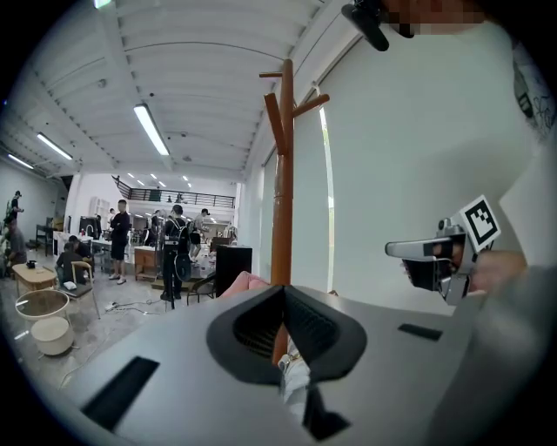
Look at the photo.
1. depth check: the spot at (255, 192) vs the spot at (221, 174), which is farther
The spot at (221, 174)
2. depth check: the spot at (391, 261) vs the spot at (225, 246), which is farther
The spot at (225, 246)
3. depth check: the spot at (311, 172) vs the spot at (251, 114), which is farther
The spot at (251, 114)
4. What's the distance to the spot at (328, 233) from the camera position?
~77 cm
5. What is the Euclidean distance between the spot at (391, 261) and the spot at (225, 246)?
~140 cm
